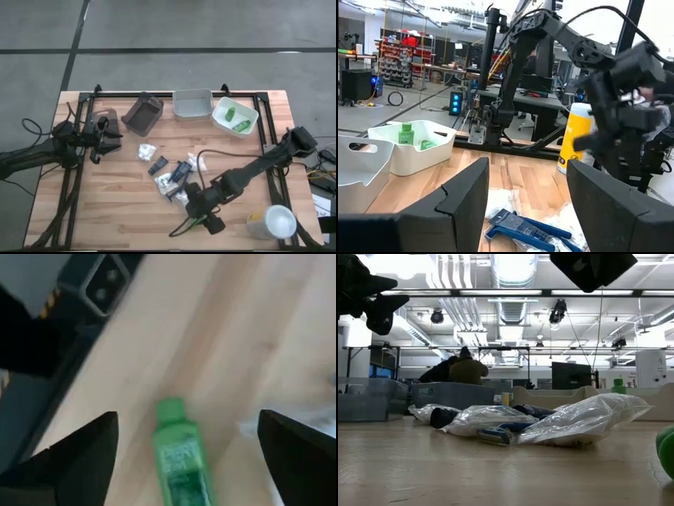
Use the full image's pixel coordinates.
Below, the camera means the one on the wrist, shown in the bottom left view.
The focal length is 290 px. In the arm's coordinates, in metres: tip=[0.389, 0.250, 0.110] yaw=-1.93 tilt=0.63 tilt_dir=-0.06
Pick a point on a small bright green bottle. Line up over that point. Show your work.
Small bright green bottle: pixel (182, 480)
Going straight down, the gripper lands at: (212, 437)
Error right in the picture: about -0.019 m
Error up in the picture: about -0.030 m
Picture right, in the arm's axes = (cos(yaw), sin(yaw)) = (cos(-1.93), sin(-1.93)) = (-0.352, -0.936)
Picture up, in the arm's axes = (-sin(yaw), cos(yaw)) = (0.936, -0.352)
Move = error right * picture right + error up * picture up = -0.019 * (-0.352, -0.936) + (-0.030) * (0.936, -0.352) = (-0.021, 0.028) m
Target = tip + move = (0.389, 0.250) + (-0.021, 0.028) = (0.368, 0.278) m
Distance to move = sqrt((-0.021)^2 + 0.028^2) = 0.035 m
Lined up before the move (within 0.02 m)? 0.035 >= 0.02, so no
